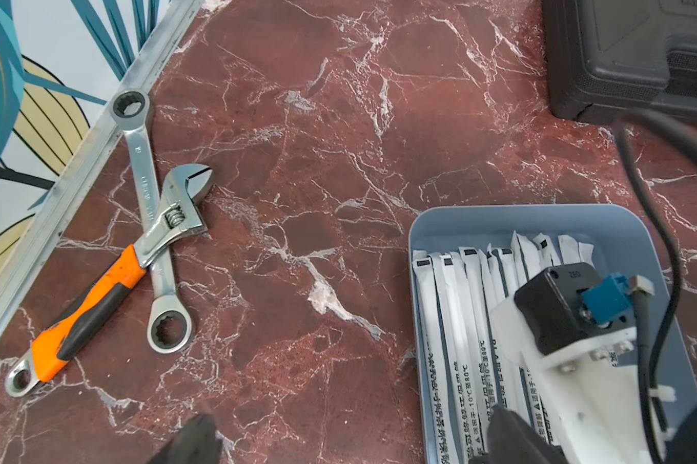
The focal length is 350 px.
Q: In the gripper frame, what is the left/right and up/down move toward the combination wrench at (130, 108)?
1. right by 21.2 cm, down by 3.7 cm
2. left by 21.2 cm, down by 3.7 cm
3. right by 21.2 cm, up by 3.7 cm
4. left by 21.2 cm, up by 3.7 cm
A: 4.
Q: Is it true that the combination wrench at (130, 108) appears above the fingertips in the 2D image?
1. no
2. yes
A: 2.
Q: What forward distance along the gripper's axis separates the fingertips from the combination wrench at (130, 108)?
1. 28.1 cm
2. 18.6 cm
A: 1.
